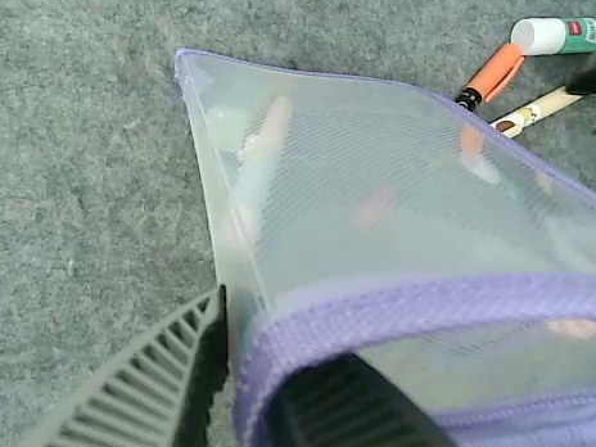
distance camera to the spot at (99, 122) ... 26.0 centimeters
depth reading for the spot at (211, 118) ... 21.1 centimeters
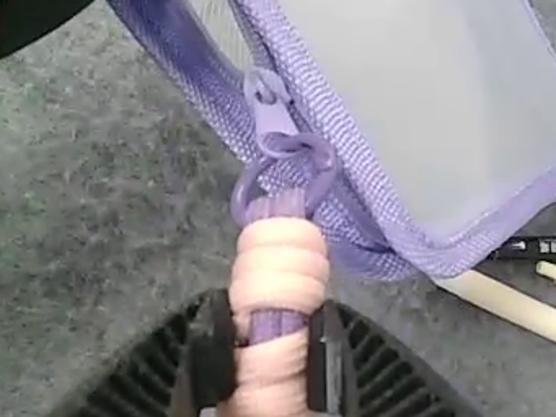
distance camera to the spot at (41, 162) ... 27.8 centimeters
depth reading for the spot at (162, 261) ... 27.5 centimeters
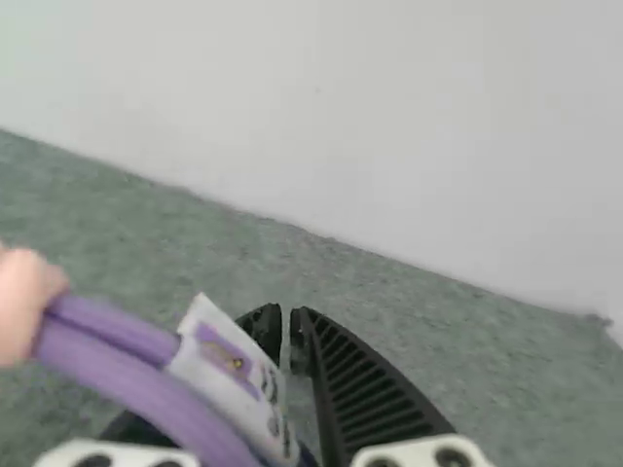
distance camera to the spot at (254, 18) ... 30.2 centimeters
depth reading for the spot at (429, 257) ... 45.3 centimeters
